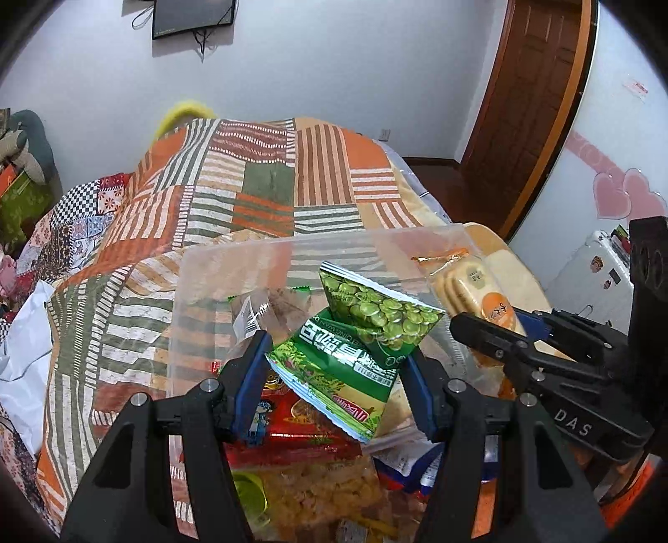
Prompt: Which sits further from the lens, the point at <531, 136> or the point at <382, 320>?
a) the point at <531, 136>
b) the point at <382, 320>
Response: a

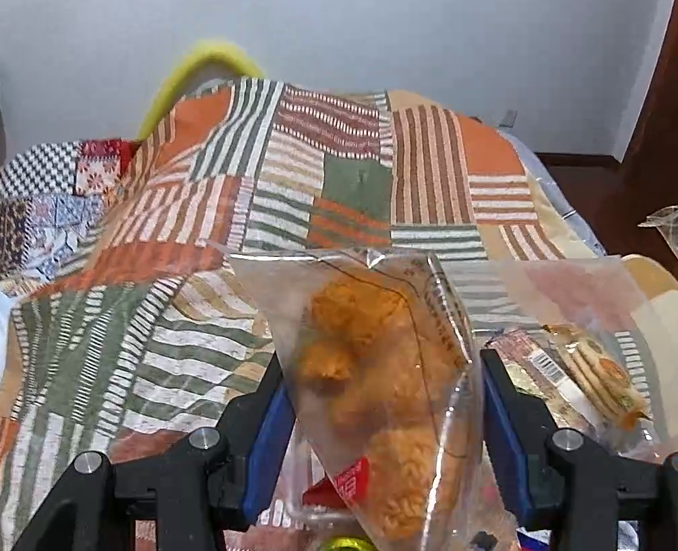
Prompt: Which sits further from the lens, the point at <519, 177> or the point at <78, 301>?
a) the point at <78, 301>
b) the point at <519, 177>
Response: b

